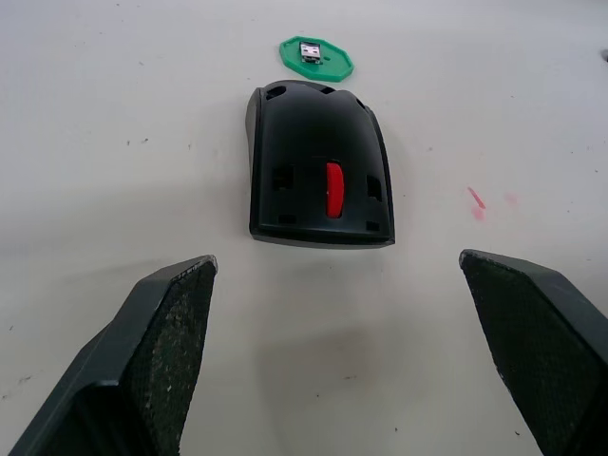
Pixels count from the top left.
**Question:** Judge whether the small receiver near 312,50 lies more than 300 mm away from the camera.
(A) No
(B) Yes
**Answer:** (A)

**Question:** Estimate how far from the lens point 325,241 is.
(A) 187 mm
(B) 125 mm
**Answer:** (B)

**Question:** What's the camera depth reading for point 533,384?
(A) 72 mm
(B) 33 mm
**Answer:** (A)

